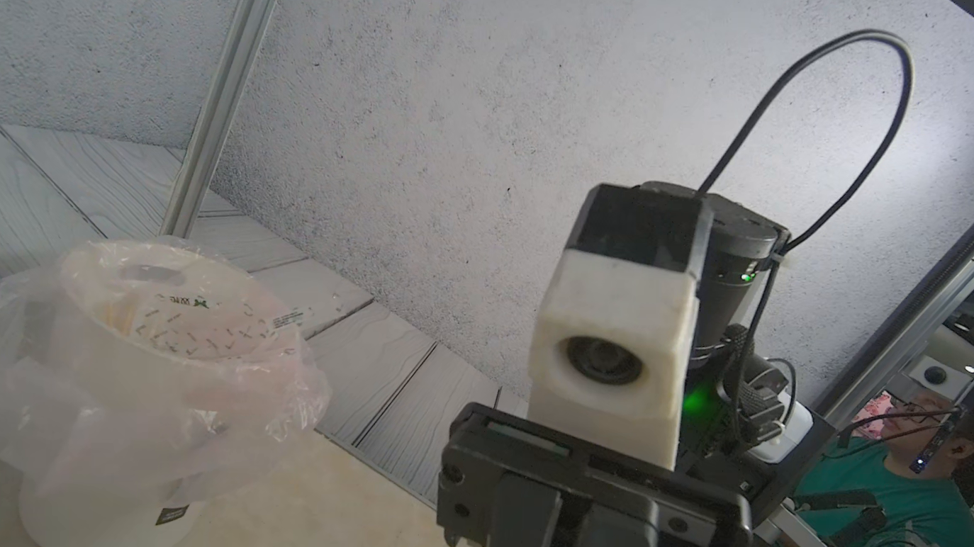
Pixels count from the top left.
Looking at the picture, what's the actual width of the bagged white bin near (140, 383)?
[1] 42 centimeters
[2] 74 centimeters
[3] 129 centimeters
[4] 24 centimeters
[4]
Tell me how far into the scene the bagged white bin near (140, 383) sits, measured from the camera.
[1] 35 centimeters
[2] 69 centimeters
[1]
